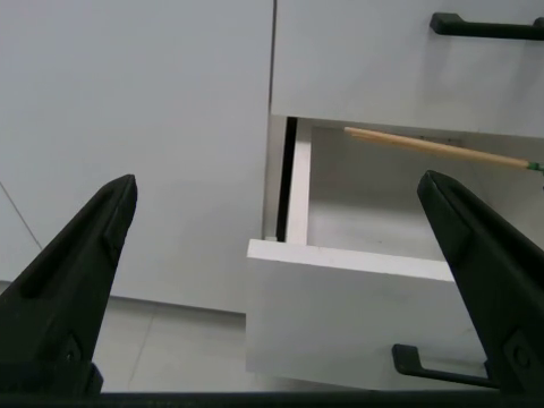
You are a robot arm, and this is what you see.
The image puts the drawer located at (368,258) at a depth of 11 inches.
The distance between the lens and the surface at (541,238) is 19 inches.
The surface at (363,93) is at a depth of 15 inches.
